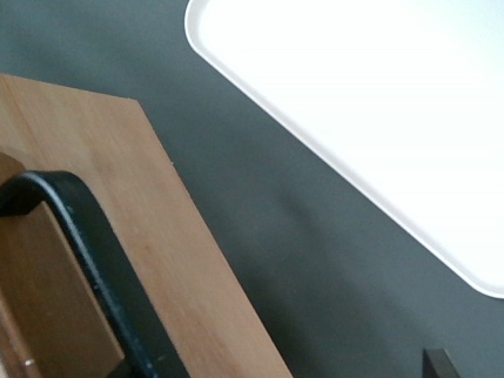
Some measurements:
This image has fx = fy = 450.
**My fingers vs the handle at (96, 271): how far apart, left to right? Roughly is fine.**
Best guess: 5 cm to the left.

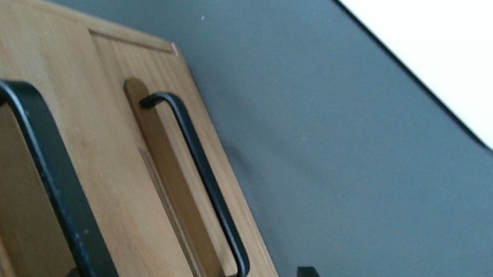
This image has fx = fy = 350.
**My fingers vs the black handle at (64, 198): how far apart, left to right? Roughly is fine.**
Best guess: 5 cm to the left.

